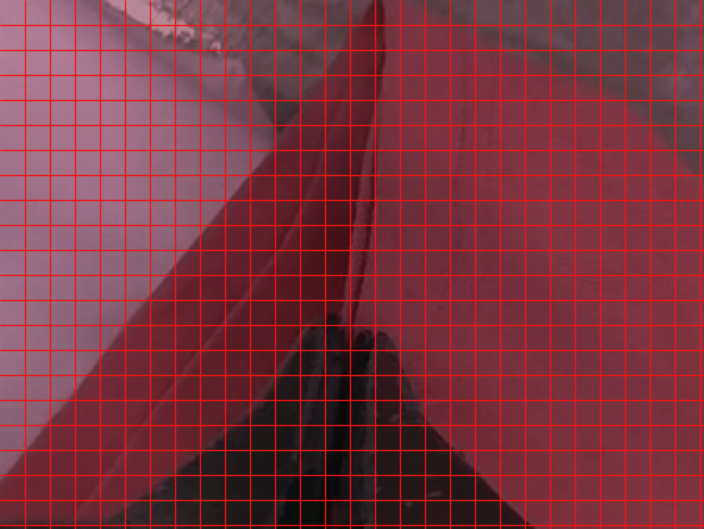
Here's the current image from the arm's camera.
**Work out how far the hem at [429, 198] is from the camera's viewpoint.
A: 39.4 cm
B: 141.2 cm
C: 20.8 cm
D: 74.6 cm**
C: 20.8 cm

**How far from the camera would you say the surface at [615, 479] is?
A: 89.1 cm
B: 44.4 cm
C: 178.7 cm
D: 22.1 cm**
D: 22.1 cm

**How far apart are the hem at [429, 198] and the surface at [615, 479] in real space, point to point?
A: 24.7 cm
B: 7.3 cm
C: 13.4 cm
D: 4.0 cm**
B: 7.3 cm

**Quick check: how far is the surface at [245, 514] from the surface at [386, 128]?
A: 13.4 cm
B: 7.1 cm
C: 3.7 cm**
A: 13.4 cm

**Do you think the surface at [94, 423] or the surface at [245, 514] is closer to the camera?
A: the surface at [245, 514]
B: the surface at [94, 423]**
A: the surface at [245, 514]

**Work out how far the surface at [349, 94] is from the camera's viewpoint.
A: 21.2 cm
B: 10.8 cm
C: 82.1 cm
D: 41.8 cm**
A: 21.2 cm

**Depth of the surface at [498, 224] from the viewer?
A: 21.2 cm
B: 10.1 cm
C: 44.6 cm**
A: 21.2 cm

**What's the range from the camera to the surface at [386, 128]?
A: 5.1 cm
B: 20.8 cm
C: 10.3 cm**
B: 20.8 cm

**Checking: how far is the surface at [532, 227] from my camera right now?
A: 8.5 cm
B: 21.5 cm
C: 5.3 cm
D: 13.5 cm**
B: 21.5 cm

